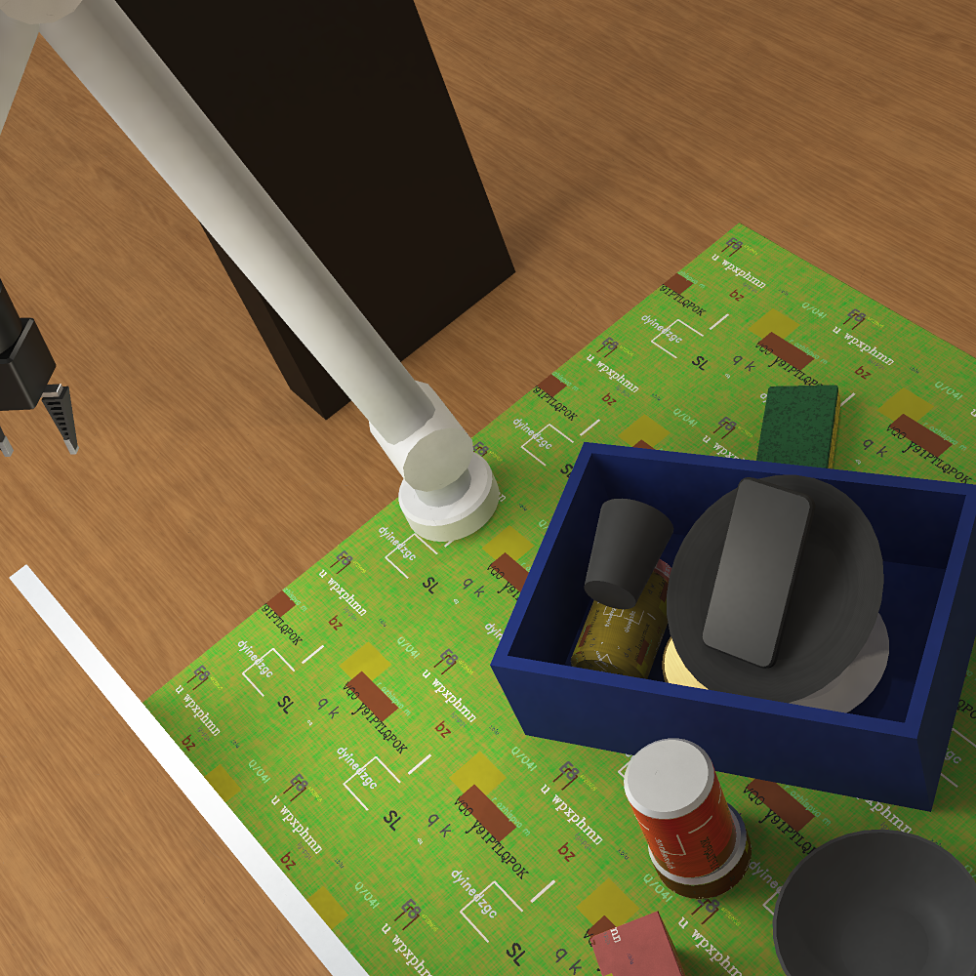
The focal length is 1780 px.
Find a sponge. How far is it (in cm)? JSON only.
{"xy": [800, 426], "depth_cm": 177.9}
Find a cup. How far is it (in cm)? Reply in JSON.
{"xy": [626, 551], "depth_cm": 160.7}
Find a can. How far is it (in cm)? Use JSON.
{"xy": [680, 807], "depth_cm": 141.1}
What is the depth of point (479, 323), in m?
2.936
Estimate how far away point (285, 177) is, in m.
2.596
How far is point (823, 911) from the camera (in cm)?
146.6
